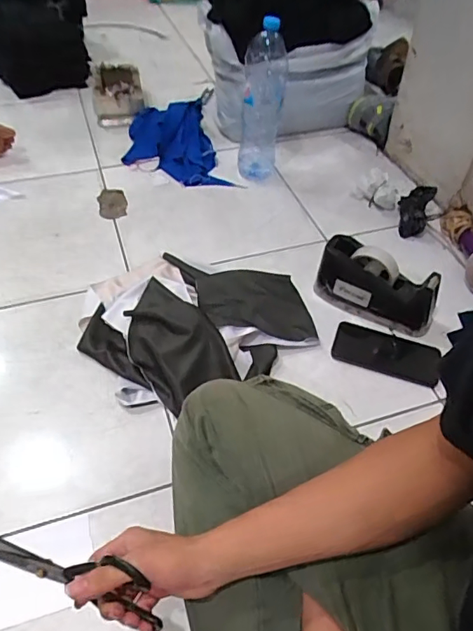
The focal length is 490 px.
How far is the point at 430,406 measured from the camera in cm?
73.4

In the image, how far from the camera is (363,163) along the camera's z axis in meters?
1.212

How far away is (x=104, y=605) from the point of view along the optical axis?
1.535 feet

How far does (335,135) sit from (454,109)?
11.85 inches

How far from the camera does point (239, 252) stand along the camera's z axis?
3.168ft

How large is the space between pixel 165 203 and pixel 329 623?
2.725ft

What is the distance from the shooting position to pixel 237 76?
1136 mm

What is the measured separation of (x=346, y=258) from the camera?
81.7 cm

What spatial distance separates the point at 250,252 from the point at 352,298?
234 mm

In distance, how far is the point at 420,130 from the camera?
41.69 inches

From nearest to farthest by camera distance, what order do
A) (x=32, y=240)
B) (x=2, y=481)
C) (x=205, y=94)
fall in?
(x=2, y=481) → (x=32, y=240) → (x=205, y=94)

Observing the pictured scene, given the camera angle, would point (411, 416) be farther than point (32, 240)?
No

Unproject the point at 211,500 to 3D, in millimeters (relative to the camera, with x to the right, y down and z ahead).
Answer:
(-26, 193, 515)

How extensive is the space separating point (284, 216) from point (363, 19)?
0.506 metres

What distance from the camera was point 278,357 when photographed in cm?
78.3

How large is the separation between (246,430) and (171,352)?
0.220m

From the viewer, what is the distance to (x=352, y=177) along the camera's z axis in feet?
3.883

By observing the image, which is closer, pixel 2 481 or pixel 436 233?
pixel 2 481

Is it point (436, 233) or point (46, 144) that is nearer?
point (436, 233)

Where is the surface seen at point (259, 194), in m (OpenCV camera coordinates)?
(0.050, -0.267, 1.096)

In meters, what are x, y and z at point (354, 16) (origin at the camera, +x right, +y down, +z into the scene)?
(0.265, -0.671, 1.111)

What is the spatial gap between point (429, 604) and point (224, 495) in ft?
0.693

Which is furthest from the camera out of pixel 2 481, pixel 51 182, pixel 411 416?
pixel 51 182
